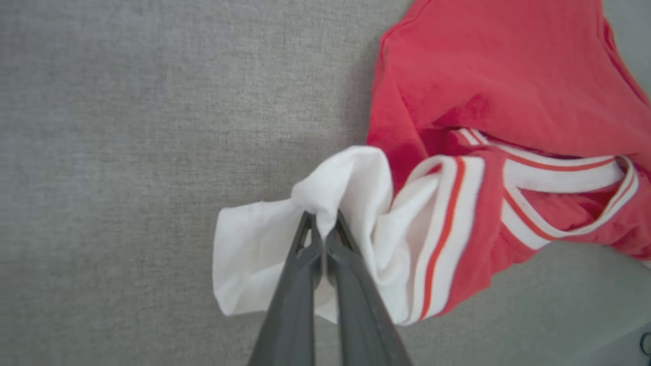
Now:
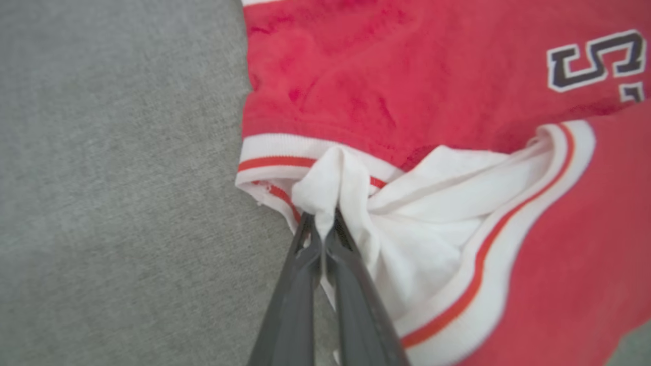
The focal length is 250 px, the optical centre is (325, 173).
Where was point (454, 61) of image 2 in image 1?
out of view
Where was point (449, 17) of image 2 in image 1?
out of view
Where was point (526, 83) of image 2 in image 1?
out of view
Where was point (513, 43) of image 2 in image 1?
out of view
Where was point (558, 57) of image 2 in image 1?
out of view
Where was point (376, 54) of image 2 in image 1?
out of view
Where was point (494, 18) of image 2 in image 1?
out of view
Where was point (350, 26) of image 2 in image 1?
out of view
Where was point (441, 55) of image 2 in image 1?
out of view
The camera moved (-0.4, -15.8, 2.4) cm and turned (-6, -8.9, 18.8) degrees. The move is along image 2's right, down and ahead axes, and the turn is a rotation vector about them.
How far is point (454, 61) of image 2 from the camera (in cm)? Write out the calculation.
Match in image 1: out of view, so can't triangulate
Estimated depth ≈ 12.4 cm
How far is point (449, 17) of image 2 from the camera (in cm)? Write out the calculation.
Match in image 1: out of view, so can't triangulate
Estimated depth ≈ 12.7 cm
